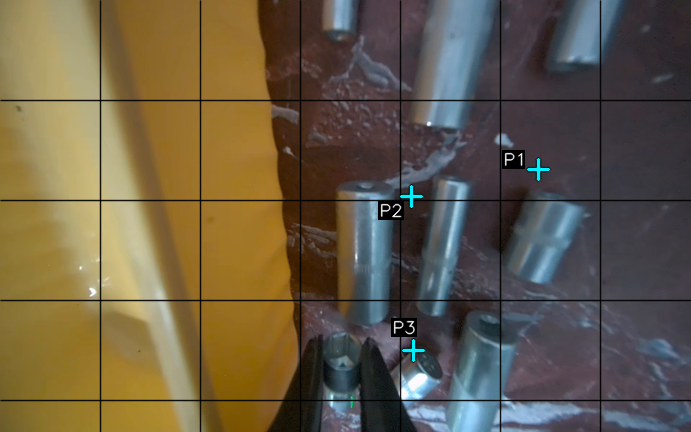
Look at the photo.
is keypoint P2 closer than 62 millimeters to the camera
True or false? false
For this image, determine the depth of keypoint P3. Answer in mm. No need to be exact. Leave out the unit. 104
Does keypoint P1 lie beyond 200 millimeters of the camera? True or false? false
